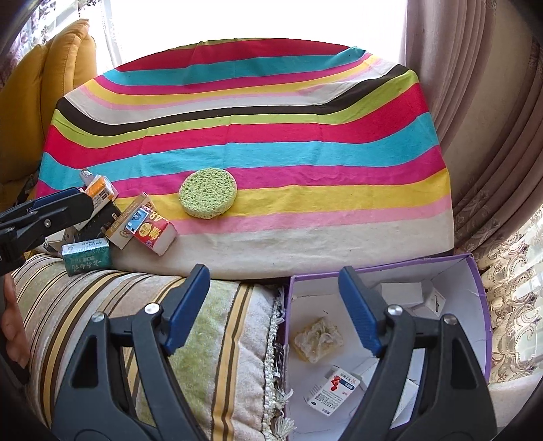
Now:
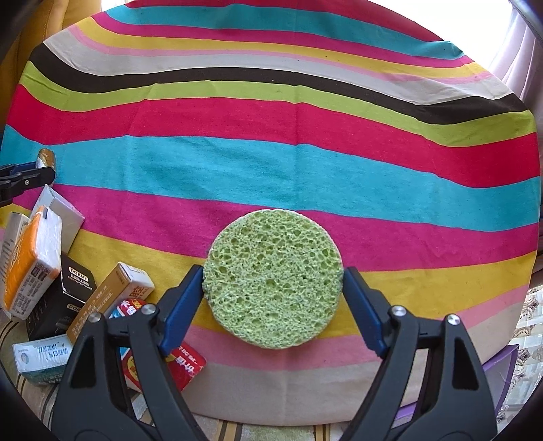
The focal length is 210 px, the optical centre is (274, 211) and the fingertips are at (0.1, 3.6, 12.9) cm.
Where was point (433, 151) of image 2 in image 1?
[324, 129]
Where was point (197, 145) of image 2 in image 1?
[177, 153]
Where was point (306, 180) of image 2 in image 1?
[228, 157]
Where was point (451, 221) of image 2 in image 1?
[331, 162]
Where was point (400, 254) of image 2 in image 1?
[281, 179]
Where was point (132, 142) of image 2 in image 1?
[143, 156]
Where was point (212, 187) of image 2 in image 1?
[185, 166]
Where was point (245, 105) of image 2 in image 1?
[201, 131]
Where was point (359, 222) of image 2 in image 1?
[255, 169]
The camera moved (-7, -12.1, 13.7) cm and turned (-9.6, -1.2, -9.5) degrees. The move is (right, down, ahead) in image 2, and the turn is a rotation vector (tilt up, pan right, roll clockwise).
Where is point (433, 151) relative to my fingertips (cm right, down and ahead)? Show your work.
In image 1: (324, 129)
Lens distortion: too large to triangulate
Depth ≈ 20.0 cm
Right of the camera ≈ 20.1 cm
Down from the camera ≈ -7.5 cm
From the fingertips = (right, down, depth) − fingertips = (20.1, -7.5, 20.0) − (0.1, 3.6, 12.9) = (20.0, -11.1, 7.1) cm
Between the fingers? no
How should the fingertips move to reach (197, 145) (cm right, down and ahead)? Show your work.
In image 1: (177, 153)
Lens distortion: too large to triangulate
Depth ≈ 16.5 cm
Right of the camera ≈ -6.7 cm
Down from the camera ≈ -5.6 cm
From the fingertips = (right, down, depth) − fingertips = (-6.7, -5.6, 16.5) − (0.1, 3.6, 12.9) = (-6.8, -9.2, 3.6) cm
Between the fingers? no
